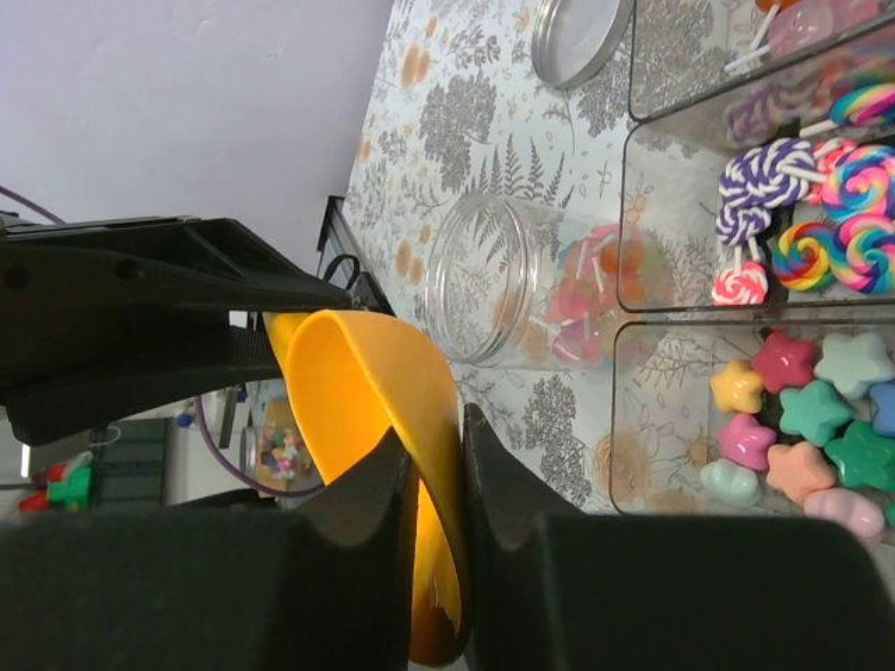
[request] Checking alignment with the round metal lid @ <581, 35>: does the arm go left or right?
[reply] right
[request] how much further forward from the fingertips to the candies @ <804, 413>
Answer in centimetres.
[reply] 2.8
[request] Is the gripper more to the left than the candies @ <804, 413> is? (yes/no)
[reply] yes
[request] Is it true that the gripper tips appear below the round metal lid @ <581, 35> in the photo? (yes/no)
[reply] yes
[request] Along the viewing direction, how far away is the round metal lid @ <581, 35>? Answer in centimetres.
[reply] 35.3
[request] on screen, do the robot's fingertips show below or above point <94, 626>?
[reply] above
